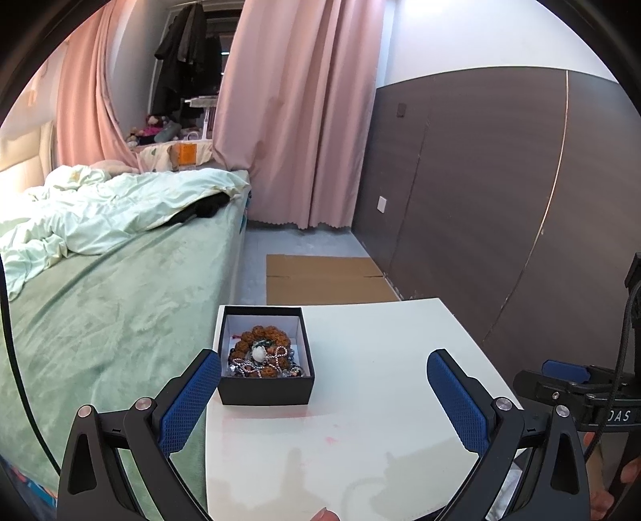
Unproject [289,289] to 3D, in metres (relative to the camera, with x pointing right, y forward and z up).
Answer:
(-0.162, 1.204, -0.052)

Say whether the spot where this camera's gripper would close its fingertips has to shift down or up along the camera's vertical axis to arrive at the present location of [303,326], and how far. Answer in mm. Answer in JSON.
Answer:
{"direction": "down", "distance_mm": 24}

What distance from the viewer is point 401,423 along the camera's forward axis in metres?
0.255

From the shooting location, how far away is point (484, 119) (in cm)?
61.7

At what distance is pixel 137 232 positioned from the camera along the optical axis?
0.551 m

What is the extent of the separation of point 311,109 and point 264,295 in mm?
1195

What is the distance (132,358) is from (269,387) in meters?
0.213

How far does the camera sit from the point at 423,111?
95.9 cm

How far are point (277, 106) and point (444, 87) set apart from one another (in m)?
1.016

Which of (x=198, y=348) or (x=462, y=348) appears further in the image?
(x=462, y=348)

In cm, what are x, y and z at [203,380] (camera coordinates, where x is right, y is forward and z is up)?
(-4.8, 8.6, -4.1)

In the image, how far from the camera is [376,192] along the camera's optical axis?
4.967ft

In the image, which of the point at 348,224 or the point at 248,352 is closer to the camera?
the point at 248,352

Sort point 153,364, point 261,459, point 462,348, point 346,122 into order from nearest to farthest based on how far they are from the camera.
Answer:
point 261,459 → point 153,364 → point 462,348 → point 346,122

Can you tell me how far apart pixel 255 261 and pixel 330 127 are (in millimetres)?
987

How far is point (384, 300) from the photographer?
1232 mm

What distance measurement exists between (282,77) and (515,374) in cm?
190.5

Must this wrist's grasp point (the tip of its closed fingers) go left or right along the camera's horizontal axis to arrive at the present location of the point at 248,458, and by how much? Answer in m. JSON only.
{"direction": "left", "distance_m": 0.075}

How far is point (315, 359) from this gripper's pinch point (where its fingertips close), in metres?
0.215

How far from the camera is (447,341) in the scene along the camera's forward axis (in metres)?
0.387

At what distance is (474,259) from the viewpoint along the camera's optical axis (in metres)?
0.770

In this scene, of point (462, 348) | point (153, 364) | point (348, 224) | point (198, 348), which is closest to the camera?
point (153, 364)

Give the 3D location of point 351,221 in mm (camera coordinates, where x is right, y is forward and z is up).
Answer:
(223, 1859, 439)

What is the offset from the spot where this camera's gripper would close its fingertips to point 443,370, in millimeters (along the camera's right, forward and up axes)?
(51, -41, -3)

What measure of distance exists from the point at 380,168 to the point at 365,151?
0.963ft

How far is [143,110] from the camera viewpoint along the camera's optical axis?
1.471 meters

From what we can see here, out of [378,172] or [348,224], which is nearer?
[378,172]
